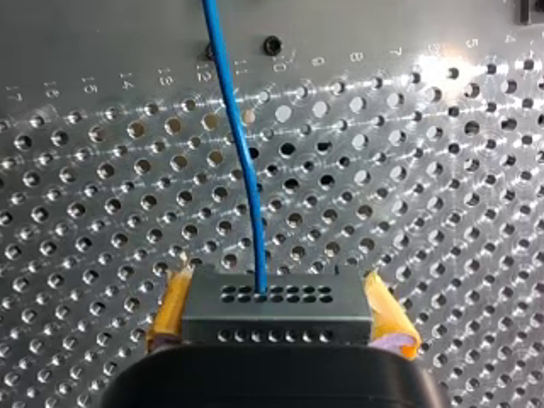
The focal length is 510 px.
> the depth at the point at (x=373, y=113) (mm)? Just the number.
277
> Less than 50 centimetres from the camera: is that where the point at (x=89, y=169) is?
Yep
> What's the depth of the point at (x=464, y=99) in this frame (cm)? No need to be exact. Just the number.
28
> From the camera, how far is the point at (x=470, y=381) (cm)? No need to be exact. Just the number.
33
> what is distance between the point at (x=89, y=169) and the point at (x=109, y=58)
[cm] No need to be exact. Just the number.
6
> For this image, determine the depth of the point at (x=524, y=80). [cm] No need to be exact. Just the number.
28
